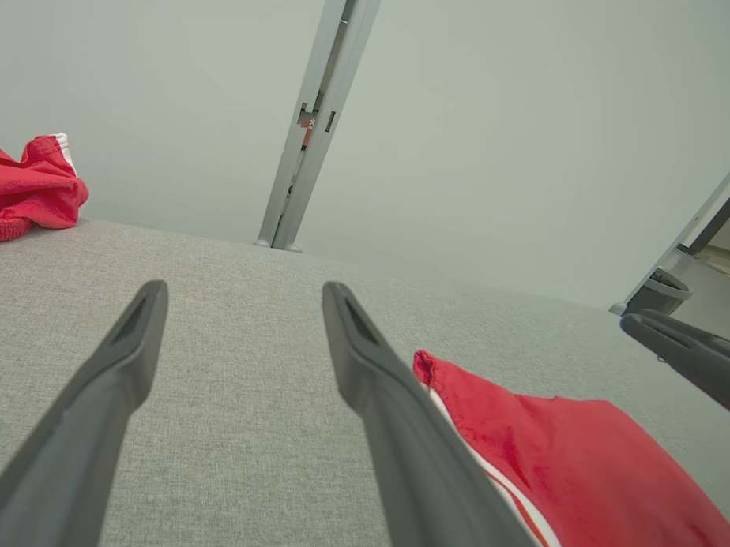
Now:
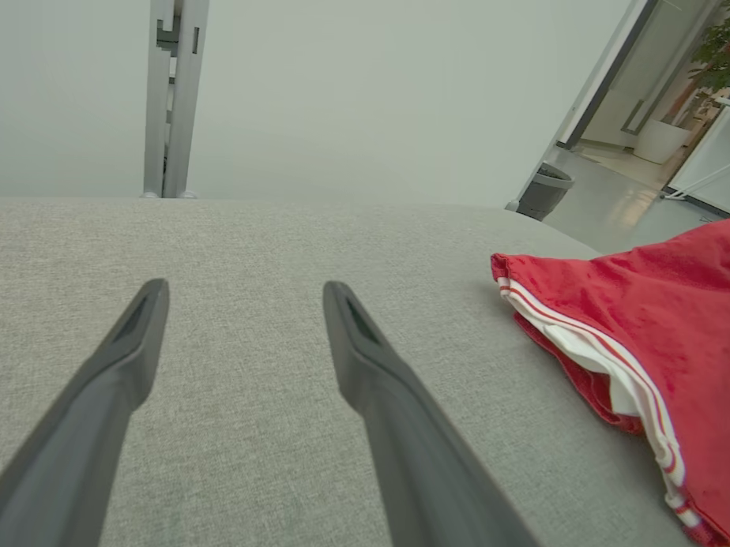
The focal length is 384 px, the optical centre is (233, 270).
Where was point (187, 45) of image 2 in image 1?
[322, 124]
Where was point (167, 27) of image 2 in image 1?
[308, 109]
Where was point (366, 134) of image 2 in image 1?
[472, 217]
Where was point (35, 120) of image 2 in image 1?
[186, 169]
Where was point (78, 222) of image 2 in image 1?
[235, 264]
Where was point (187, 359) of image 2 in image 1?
[328, 386]
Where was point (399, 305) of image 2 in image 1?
[500, 382]
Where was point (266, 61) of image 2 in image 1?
[388, 144]
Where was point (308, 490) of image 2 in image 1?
hidden
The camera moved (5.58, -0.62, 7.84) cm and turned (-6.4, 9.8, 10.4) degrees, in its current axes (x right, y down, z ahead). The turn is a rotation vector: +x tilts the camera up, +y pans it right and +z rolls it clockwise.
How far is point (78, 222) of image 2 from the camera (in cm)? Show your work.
In image 1: (235, 264)
Lens distortion: small
With the camera's turn undone = (235, 264) rotated by (6.4, -9.8, -10.4) degrees = (164, 226)
Shift in x = 164 − 78 = 86 px
Pixels from centre = 164 − 233 = -69 px
Depth = (focal length × move right − pixels from centre × move ahead) / shift = (384 × 5.58 − (-69) × 7.84) / 86 = (2142.72 − (-540.96)) / 86 = 2683.68 / 86 = 31.2 cm
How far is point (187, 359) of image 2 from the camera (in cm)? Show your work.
In image 1: (328, 386)
Lens distortion: small
With the camera's turn undone = (328, 386) rotated by (6.4, -9.8, -10.4) degrees = (274, 326)
Shift in x = 274 − 187 = 87 px
Pixels from centre = 274 − 233 = 41 px
Depth = (focal length × move right − pixels from centre × move ahead) / shift = (384 × 5.58 − 41 × 7.84) / 87 = (2142.72 − 321.44) / 87 = 1821.28 / 87 = 20.9 cm
